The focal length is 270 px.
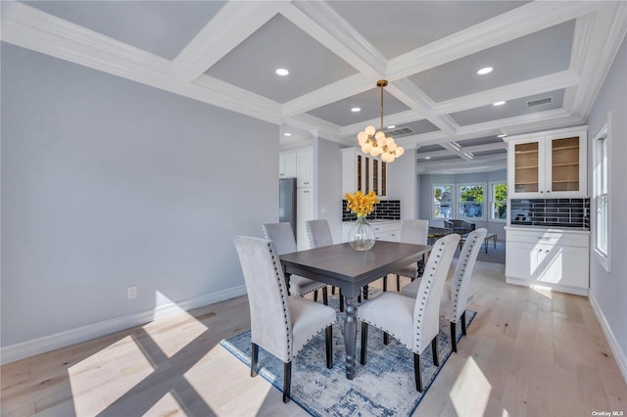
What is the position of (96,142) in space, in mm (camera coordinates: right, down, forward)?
(-1958, -597, 2400)

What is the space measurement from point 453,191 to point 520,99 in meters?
6.68

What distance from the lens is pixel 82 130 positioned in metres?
2.33

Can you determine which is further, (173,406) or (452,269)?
(452,269)

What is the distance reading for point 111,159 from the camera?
8.13ft

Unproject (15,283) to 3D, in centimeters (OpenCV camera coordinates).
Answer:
(-231, 58, 206)

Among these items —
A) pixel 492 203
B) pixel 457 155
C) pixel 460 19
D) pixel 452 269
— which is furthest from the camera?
pixel 492 203

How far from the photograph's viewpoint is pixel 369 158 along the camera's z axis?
5352mm

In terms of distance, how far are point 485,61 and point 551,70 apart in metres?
0.80

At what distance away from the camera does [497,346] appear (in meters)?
2.27

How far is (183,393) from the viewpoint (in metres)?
1.72

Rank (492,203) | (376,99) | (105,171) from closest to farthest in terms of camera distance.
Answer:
(105,171) → (376,99) → (492,203)

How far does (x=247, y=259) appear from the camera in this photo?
1.70 meters

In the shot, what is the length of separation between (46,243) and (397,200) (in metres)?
5.30

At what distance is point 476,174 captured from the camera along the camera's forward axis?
9086 millimetres

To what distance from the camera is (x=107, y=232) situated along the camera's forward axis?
97.0 inches

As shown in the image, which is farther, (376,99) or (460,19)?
(376,99)

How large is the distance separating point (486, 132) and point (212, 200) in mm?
4520

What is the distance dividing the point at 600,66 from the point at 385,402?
3343 mm

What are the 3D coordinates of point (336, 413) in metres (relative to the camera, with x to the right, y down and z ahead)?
(0.13, 1.19, 1.54)

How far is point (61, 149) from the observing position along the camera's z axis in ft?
7.32

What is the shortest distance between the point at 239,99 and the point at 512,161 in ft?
13.8

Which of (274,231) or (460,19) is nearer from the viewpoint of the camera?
(460,19)
